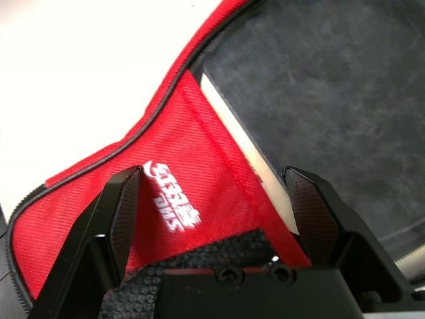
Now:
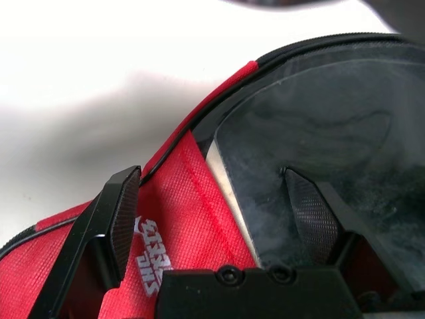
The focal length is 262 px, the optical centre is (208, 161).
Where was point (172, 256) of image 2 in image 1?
[189, 194]
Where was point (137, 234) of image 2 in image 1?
[150, 178]
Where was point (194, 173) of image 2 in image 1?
[198, 113]
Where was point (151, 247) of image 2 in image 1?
[167, 188]
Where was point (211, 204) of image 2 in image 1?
[219, 142]
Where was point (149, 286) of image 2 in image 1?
[170, 223]
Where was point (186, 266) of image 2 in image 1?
[203, 200]
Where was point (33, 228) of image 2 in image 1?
[44, 186]
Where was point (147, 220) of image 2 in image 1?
[157, 164]
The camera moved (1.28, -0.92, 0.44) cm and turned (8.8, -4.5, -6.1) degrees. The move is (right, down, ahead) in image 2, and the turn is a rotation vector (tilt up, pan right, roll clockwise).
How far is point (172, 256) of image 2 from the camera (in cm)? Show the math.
Match in image 1: (189, 194)
Lens distortion: small
Corrected for the turn = (189, 194) rotated by (-8.8, 4.5, 6.1) degrees = (204, 235)
Parallax in x = 204 − 172 = 32 px
Pixels from centre = 204 − 208 = -4 px
Depth = (focal length × move right − pixels from centre × move ahead) / parallax = (262 × 1.28 − (-4) × 0.44) / 32 = (335.36 − (-1.76)) / 32 = 337.12 / 32 = 10.5 cm
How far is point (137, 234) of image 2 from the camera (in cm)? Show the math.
Match in image 1: (150, 178)
Lens distortion: small
Corrected for the turn = (150, 178) rotated by (-8.8, 4.5, 6.1) degrees = (167, 213)
Parallax in x = 167 − 137 = 30 px
Pixels from centre = 167 − 208 = -41 px
Depth = (focal length × move right − pixels from centre × move ahead) / parallax = (262 × 1.28 − (-41) × 0.44) / 30 = (335.36 − (-18.04)) / 30 = 353.4 / 30 = 11.8 cm
